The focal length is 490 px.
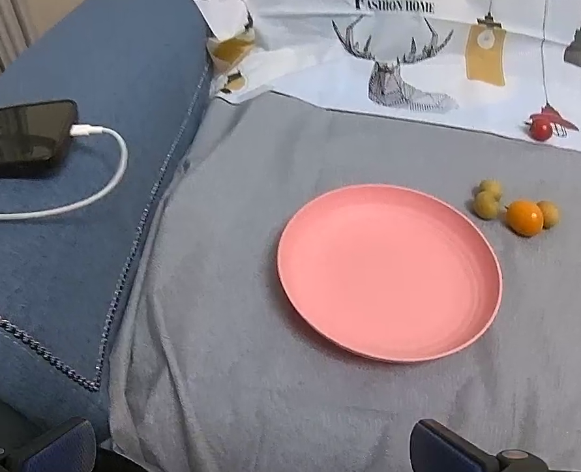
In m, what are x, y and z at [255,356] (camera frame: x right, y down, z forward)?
(-0.027, 0.095, 0.373)

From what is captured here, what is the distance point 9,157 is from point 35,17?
2.861 feet

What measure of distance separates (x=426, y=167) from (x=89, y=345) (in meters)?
0.412

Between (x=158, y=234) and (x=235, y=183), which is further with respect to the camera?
(x=235, y=183)

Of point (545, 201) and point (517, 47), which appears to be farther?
point (517, 47)

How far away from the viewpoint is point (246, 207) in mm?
484

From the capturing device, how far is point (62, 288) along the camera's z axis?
291 millimetres

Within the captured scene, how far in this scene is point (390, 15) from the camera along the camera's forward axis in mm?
673

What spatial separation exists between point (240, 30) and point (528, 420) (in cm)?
58.0

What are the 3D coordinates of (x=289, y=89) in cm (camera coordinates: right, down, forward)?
(0.0, -20.2, 64.7)

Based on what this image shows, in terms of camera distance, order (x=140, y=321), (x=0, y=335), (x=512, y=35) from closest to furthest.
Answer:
(x=0, y=335) → (x=140, y=321) → (x=512, y=35)

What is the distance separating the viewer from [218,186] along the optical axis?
1.628 feet

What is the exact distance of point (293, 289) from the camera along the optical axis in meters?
0.403

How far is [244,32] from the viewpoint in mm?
647

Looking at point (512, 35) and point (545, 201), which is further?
point (512, 35)

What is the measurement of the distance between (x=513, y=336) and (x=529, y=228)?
135 millimetres

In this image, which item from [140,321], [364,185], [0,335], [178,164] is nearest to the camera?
[0,335]

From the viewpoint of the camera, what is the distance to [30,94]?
37.9 centimetres

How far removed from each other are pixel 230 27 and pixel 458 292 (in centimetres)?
45.6

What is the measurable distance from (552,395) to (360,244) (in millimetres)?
221

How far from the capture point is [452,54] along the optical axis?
27.02 inches

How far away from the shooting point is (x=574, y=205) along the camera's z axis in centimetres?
50.8

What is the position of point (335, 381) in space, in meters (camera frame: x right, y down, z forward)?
(0.035, 0.110, 0.360)
